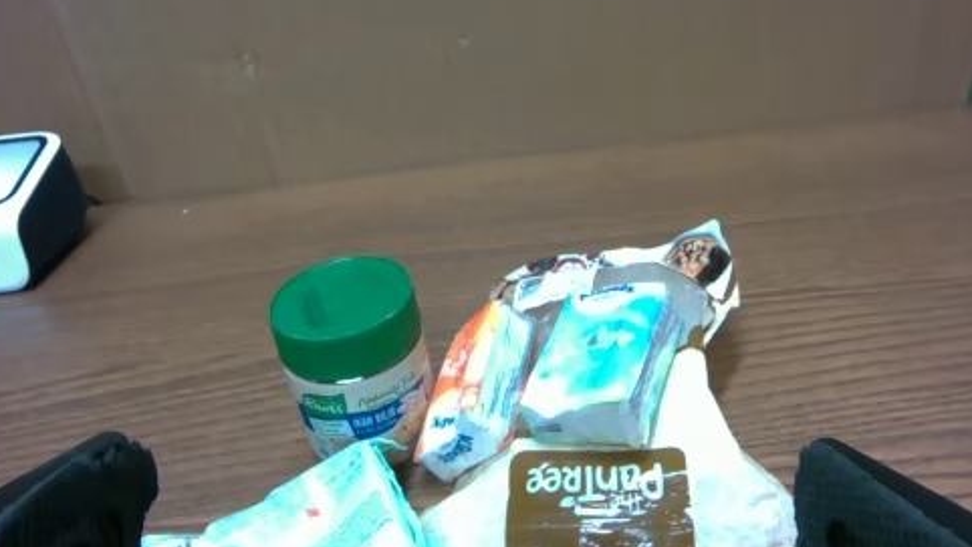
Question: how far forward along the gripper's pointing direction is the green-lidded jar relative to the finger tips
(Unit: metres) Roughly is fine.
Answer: 0.17 m.

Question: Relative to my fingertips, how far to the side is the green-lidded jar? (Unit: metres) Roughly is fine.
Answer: Left: 0.06 m.

